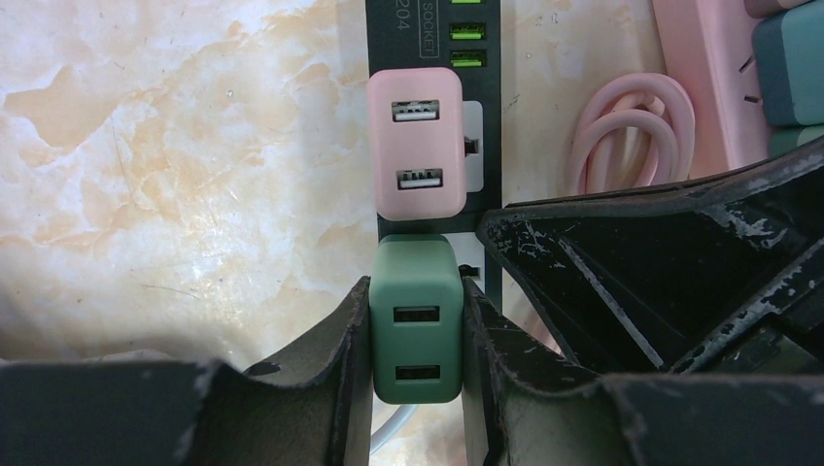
What's the physical length of the pink charger located at (413, 96)?
A: 3.9cm B: 12.0cm C: 21.1cm D: 6.8cm
Answer: A
width of the pink charger located at (413, 96)?
A: 1.2cm B: 2.4cm
Answer: B
Tell me the distance between the camera and the black power strip located at (425, 33).
A: 21.5cm B: 14.8cm
Answer: B
